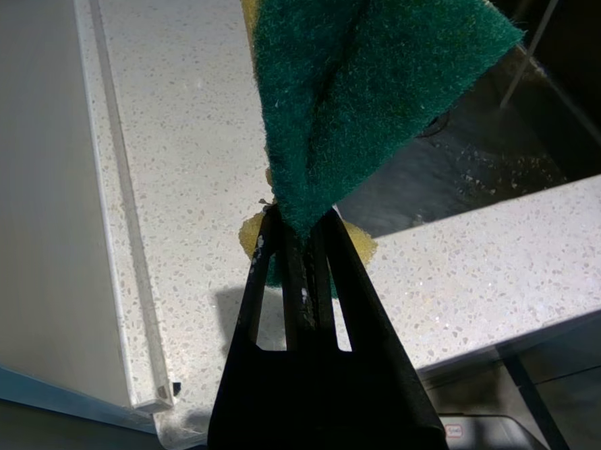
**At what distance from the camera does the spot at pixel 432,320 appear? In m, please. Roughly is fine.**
0.31 m

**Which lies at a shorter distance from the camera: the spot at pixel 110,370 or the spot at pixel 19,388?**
the spot at pixel 19,388

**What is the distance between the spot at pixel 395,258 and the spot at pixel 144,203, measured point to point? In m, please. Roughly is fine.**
0.20 m

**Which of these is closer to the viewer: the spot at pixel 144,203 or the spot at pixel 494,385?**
the spot at pixel 144,203

